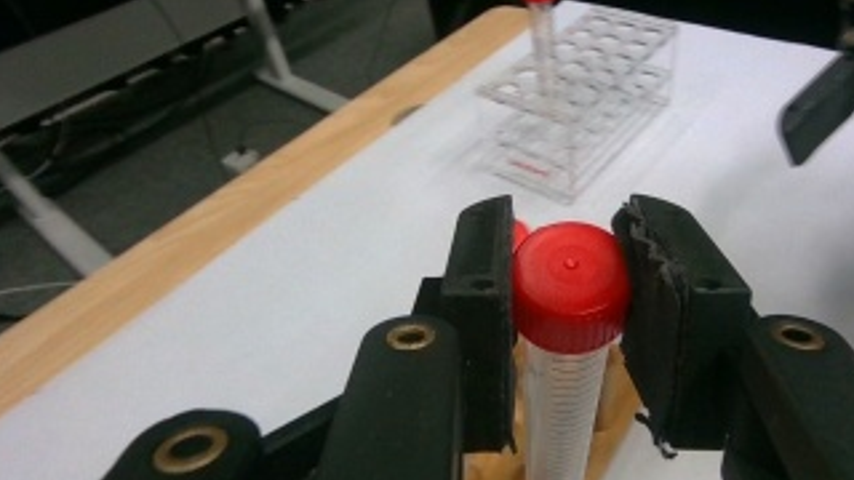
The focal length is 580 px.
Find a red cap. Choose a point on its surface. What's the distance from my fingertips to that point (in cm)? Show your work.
Where the fingertips would meet: pixel (564, 265), depth ≈ 11.4 cm
Red cap: pixel (572, 276), depth ≈ 9.7 cm
Ahead = object depth − fingertip depth = 9.7 − 11.4 = -1.7 cm
Right of the fingertips ≈ 0.0 cm
Down from the fingertips ≈ 0.1 cm
Distance = √(ahead² + right² + down²) = √((-1.7)² + 0.0² + 0.1²) = 1.7 cm
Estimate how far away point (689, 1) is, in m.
1.07
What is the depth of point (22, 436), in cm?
32.0
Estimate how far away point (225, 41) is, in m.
2.10
